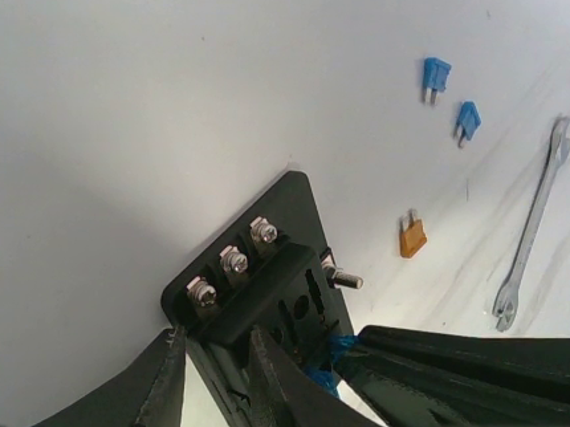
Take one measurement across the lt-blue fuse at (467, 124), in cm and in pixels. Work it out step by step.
Real span ≈ 2.3 cm
Edges: (461, 147), (474, 103)
Span in pixels = √((474 - 461)² + (147 - 103)²) = 46 px
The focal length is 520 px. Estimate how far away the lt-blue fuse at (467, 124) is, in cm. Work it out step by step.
Distance from the camera = focal length × real span / span in pixels = 520 × 2.3 / 46 = 26.0 cm
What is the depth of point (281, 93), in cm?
17.1
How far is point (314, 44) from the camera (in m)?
0.179
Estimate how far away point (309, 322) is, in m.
0.170
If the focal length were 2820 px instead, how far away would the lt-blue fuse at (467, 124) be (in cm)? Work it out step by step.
Distance from the camera = focal length × real span / span in pixels = 2820 × 2.3 / 46 = 141.0 cm
